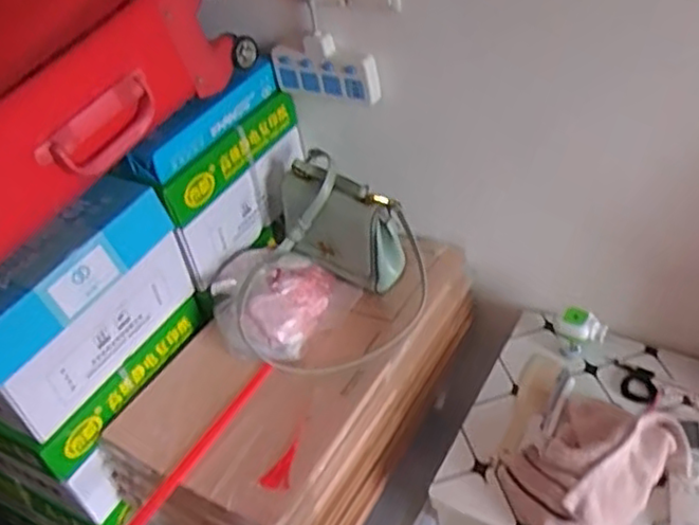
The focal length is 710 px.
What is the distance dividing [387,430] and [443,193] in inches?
15.62

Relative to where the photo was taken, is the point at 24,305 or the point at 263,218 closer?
the point at 24,305

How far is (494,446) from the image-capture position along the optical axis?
3.335 feet

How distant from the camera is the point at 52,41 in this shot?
0.806m

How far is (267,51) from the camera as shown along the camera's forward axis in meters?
1.089

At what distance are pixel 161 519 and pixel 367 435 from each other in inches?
13.34

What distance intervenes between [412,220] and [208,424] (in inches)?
18.18

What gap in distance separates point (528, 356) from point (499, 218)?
235mm

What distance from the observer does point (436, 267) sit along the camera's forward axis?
117.4 cm

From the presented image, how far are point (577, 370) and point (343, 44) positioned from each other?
1.996ft

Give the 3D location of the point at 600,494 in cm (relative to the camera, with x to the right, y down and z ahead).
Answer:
(30.8, 28.6, 85.4)

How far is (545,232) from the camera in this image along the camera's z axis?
117.3cm

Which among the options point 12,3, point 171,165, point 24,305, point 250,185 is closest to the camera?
point 12,3

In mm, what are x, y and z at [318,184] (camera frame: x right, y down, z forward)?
(-46, -119, 1086)

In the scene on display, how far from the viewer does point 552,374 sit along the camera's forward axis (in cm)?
108.8

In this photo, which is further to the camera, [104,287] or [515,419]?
[515,419]

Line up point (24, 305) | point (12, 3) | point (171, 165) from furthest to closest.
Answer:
1. point (171, 165)
2. point (24, 305)
3. point (12, 3)

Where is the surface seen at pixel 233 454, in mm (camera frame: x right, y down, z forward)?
(-157, 261, 974)

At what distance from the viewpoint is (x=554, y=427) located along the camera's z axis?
1017mm

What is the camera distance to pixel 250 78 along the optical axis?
1077mm

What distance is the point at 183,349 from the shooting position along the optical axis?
3.616 feet

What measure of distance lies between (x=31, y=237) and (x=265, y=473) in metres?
0.415

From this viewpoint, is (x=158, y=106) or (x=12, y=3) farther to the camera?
(x=158, y=106)
